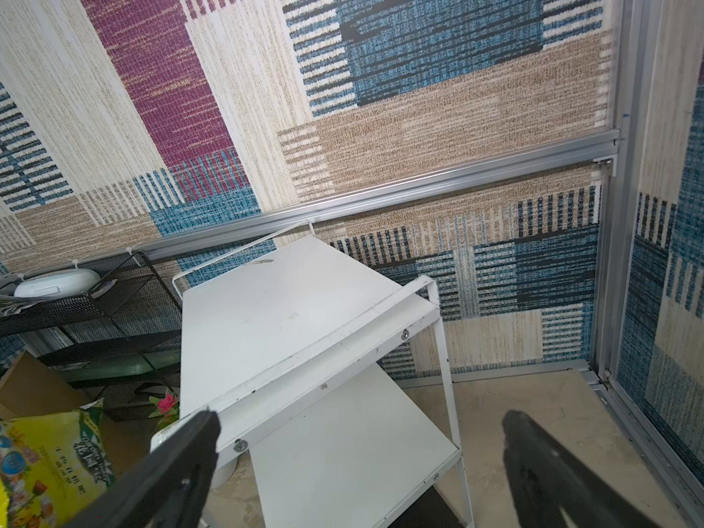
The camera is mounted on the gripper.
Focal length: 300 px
If you measured from the camera, how much farther would the surface at x=25, y=188 be than the surface at x=478, y=126? Measure in mm.
139
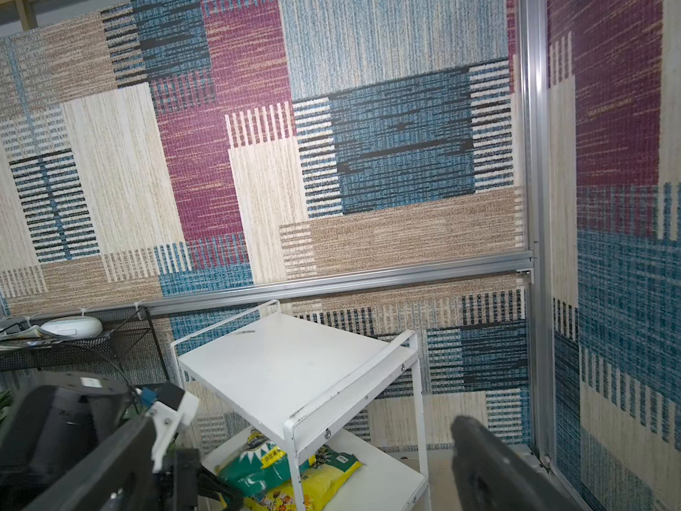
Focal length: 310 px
If you measured from the camera, how much farther would the surface at x=237, y=112 be than the surface at x=460, y=479? Measure in mm.
496
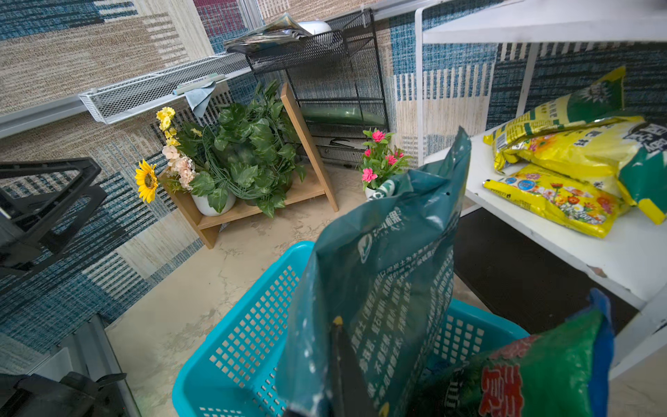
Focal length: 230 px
If you measured from the camera, how much farther would the surface at x=386, y=150 be than the surface at x=258, y=337? Measure in mm.
134
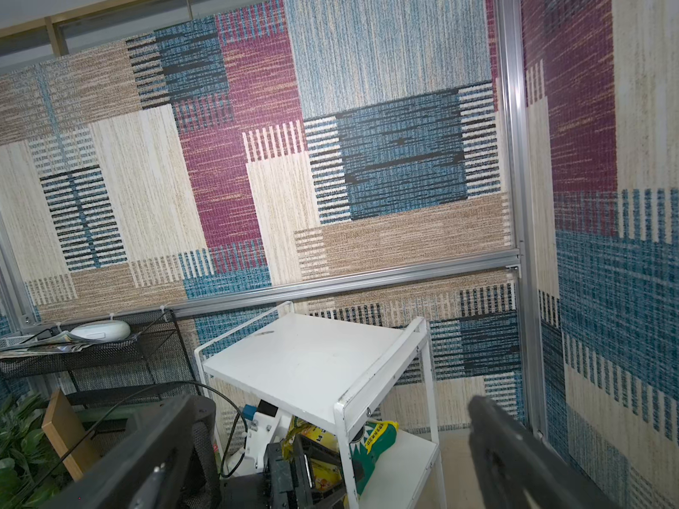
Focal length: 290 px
If you measured from the camera, how much farther would the surface at x=466, y=136 be than the surface at x=628, y=313? Measure in mm.
192
